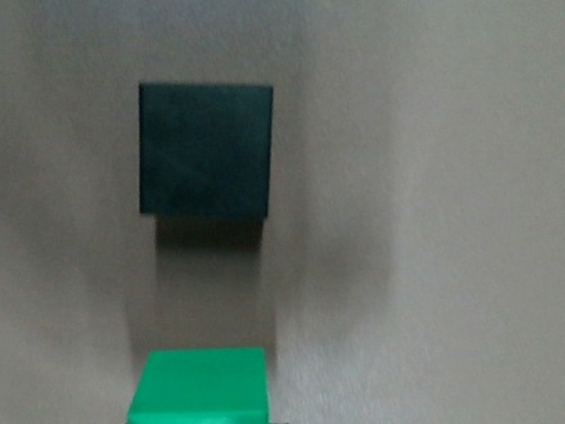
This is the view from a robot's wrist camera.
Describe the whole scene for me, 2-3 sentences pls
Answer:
A dark, almost black block with a teal tint sits on a plain grey surface, left of centre, with a shadow just below it. A bright green block-like object is at the bottom of the frame, partly cut off by the edge. The right side is just bare surface, and the image is a bit blurry.
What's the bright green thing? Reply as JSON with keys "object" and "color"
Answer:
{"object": "block-like object with flat faces, partly cut off by the frame", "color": "bright green"}
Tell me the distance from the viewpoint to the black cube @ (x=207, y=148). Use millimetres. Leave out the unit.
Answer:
137
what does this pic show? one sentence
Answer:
A slightly blurry view of a dark square block on a plain grey surface, with a bright green object partly in frame below it.
